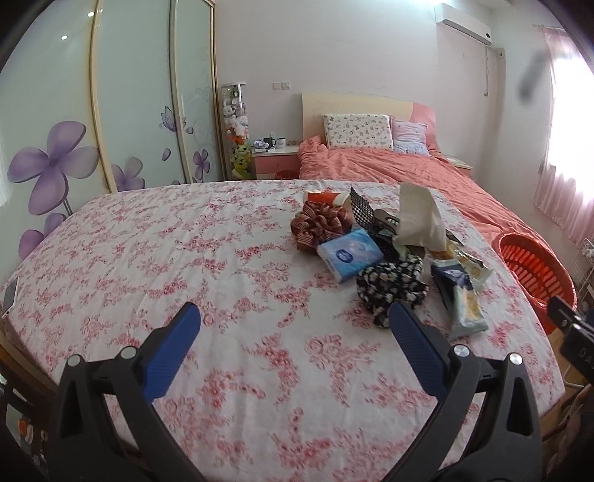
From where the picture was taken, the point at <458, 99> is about 1778 mm away.
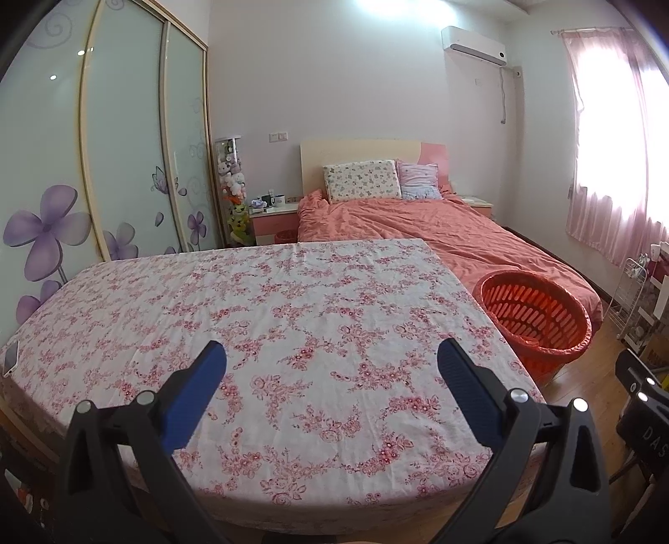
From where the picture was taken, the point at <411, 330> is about 343 mm away.
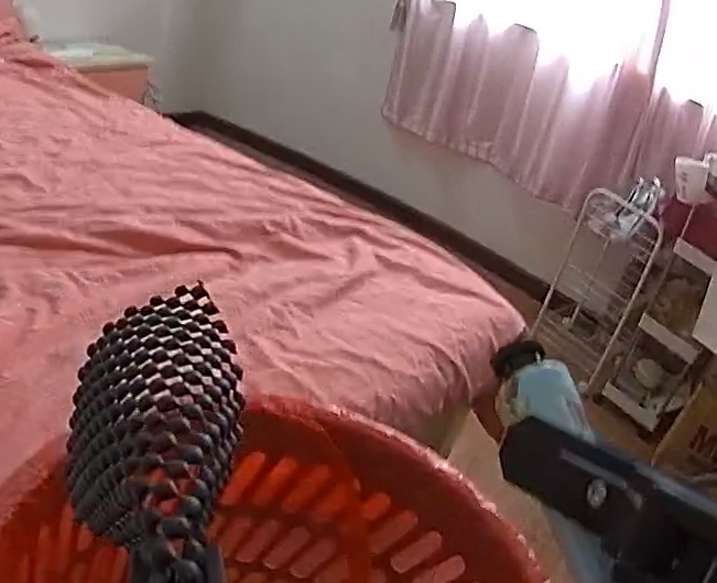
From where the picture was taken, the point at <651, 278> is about 1858 mm away.
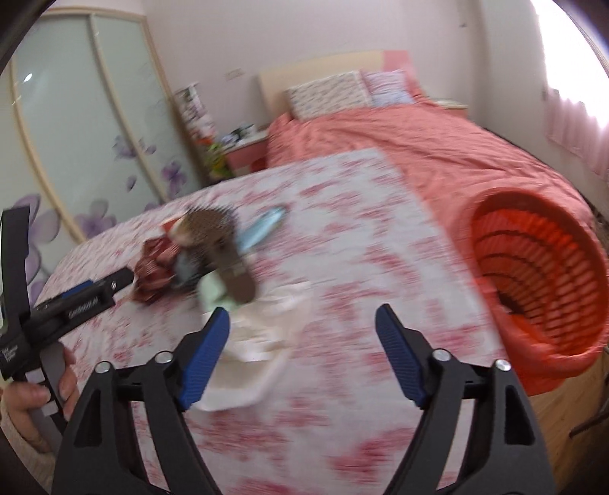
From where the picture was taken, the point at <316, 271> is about 224 mm away.
